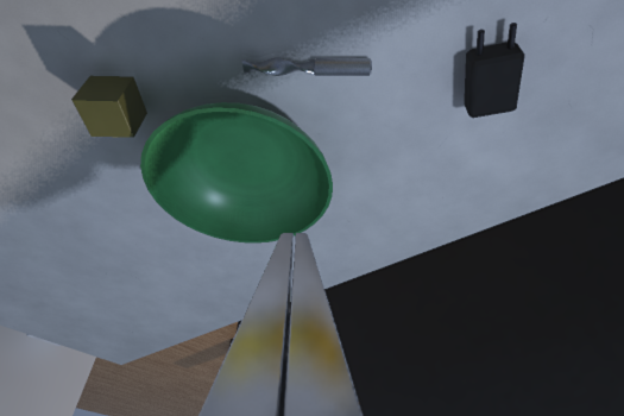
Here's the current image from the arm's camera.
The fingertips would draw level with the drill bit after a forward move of 152 mm.
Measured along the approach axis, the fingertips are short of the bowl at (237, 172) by 154 mm.
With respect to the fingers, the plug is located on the right.
